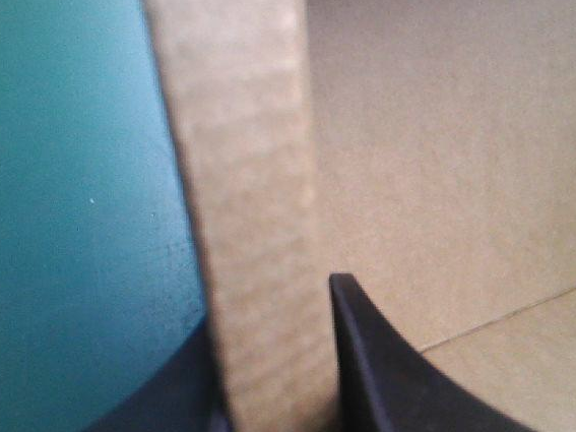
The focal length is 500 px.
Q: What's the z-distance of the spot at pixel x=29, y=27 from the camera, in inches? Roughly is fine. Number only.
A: 14
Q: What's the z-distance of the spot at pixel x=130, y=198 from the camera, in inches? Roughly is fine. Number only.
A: 14
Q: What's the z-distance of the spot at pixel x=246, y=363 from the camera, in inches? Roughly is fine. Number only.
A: 3
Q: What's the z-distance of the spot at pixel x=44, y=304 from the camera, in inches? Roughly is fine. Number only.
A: 13
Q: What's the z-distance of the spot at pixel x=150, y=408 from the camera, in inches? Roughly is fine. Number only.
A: 3
